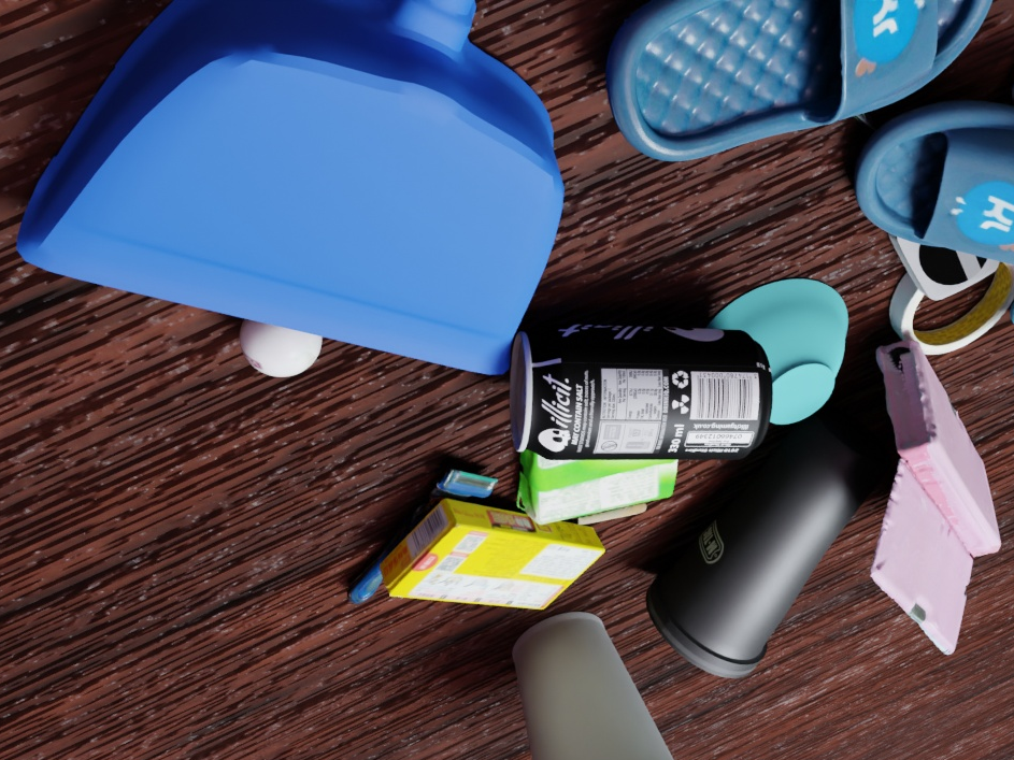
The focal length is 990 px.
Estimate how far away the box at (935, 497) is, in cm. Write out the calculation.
Opposite edges: (919, 344), (913, 620)
Actual size across the line of sight: about 20.7 cm
Size in the image = sqrt((919 - 913)^2 + (620 - 344)^2) = 276 px
Distance from the camera = focal length * actual size / size in the image = 990 * 20.7 / 276 = 74.2 cm
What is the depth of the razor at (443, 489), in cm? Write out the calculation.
Opposite edges: (349, 599), (490, 476)
Actual size across the line of sight: about 12.7 cm
Size in the image = sqrt((490 - 349)^2 + (599 - 476)^2) = 187 px
Distance from the camera = focal length * actual size / size in the image = 990 * 12.7 / 187 = 67.2 cm
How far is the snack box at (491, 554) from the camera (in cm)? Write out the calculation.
Opposite edges: (396, 546), (594, 563)
Actual size across the line of sight: about 13.9 cm
Size in the image = sqrt((594 - 396)^2 + (563 - 546)^2) = 199 px
Distance from the camera = focal length * actual size / size in the image = 990 * 13.9 / 199 = 69.2 cm
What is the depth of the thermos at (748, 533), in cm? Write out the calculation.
Opposite edges: (860, 435), (677, 652)
Actual size across the line of sight: about 21.9 cm
Size in the image = sqrt((860 - 677)^2 + (652 - 435)^2) = 284 px
Distance from the camera = focal length * actual size / size in the image = 990 * 21.9 / 284 = 76.3 cm
